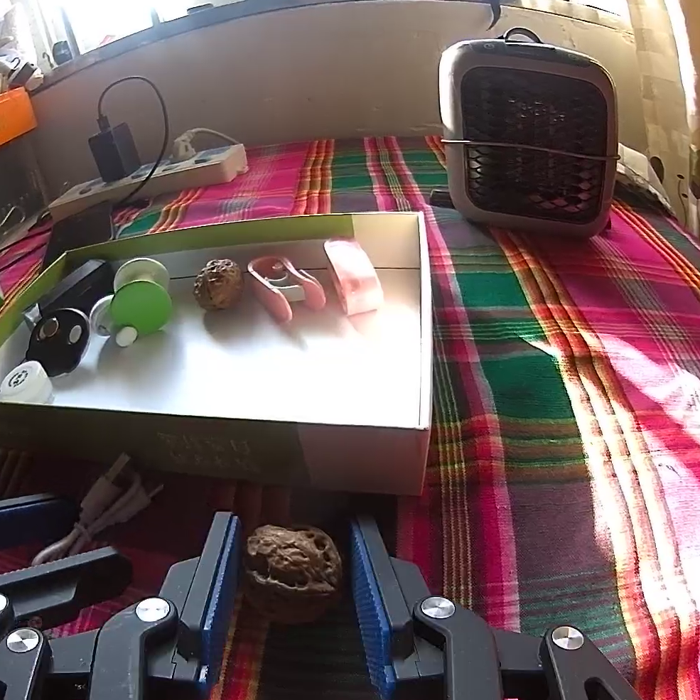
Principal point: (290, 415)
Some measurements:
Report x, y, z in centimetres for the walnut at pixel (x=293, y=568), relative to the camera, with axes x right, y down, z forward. (0.1, 4.0, 10.9)
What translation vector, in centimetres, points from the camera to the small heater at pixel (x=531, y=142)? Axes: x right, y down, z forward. (14.7, -16.6, 19.7)
